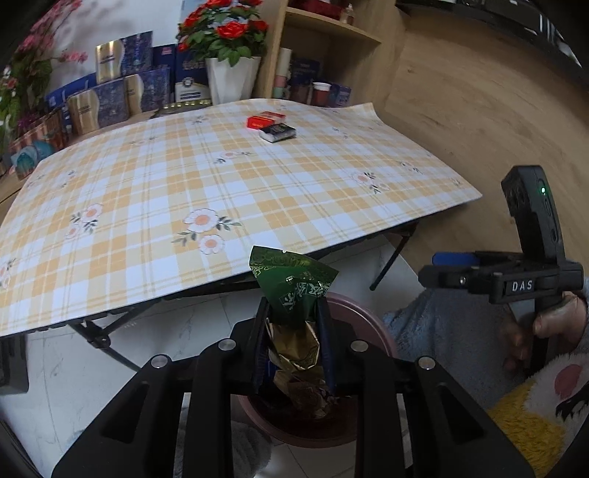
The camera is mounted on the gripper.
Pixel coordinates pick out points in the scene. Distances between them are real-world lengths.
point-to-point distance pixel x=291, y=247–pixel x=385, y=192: 215 mm
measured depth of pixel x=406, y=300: 803 mm
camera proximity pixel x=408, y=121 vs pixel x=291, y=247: Pixel x=291, y=247
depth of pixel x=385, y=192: 351 mm
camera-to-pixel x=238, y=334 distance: 84 mm
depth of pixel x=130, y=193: 251 mm
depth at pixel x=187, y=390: 61 mm
